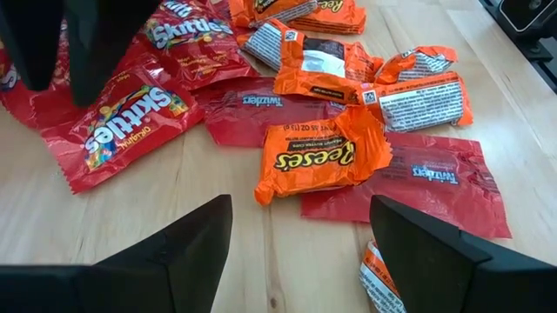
Input: The spot at (x=452, y=283) nearer to the lens than the spot at (x=67, y=124)? (Y/N)
Output: Y
Input: camera to the spot at (x=62, y=163) distance pls
Reply in plain English.
Output: Seen from the camera, the spot at (x=62, y=163) lies at a depth of 15.8 cm.
Input: Which would the camera see as farther away: the spot at (x=89, y=256) or the spot at (x=464, y=150)? Reply in plain English.
Output: Comparing the spot at (x=464, y=150) and the spot at (x=89, y=256), the more distant object is the spot at (x=464, y=150).
